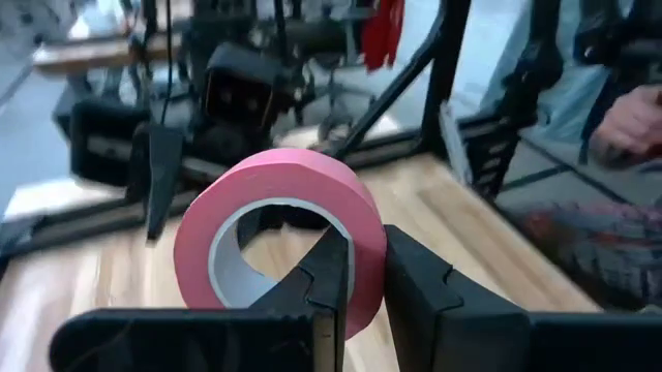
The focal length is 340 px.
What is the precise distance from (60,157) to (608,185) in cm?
341.9

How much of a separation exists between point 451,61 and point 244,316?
625 mm

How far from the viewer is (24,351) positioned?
38.6 cm

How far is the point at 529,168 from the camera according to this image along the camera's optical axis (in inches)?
84.97

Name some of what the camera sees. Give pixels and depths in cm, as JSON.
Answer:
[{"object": "pink roll", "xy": [364, 271], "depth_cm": 9.3}]

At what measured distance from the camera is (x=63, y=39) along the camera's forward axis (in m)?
1.32

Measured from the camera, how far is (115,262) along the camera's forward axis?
1.583 ft

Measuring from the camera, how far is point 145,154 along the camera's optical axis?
216 mm

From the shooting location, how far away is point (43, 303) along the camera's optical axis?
0.43m

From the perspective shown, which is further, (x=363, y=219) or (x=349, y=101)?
(x=349, y=101)

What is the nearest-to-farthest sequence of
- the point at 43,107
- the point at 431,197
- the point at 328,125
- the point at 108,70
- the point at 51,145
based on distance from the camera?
the point at 431,197
the point at 328,125
the point at 108,70
the point at 51,145
the point at 43,107

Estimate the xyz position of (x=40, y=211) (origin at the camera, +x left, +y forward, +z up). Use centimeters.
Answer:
(47.6, 53.9, -3.6)

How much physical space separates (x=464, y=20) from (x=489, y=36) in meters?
2.89

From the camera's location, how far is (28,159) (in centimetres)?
208.4

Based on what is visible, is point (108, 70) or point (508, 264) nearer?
point (508, 264)

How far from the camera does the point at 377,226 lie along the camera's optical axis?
9.1 cm

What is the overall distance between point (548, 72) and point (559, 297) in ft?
1.52

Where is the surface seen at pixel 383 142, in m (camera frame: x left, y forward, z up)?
(-0.103, 0.694, 0.097)
